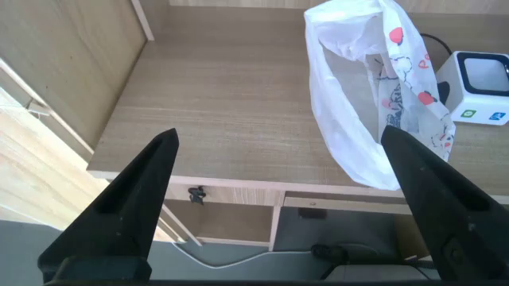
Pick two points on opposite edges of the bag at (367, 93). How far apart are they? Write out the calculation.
Actual size: about 22.6 cm
Edge pixels: (313, 113), (433, 69)
Apparent size = sqrt((433 - 313)^2 + (113 - 69)^2) = 128 px
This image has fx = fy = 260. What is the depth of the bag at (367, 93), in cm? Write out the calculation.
Depth = focal length * actual size / apparent size = 260 * 22.6 / 128 = 45.9 cm
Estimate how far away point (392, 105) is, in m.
0.472
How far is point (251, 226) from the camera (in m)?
0.953
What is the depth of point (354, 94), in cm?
49.3
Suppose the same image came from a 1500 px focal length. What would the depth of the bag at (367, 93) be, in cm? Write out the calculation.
Depth = focal length * actual size / apparent size = 1500 * 22.6 / 128 = 264.8 cm
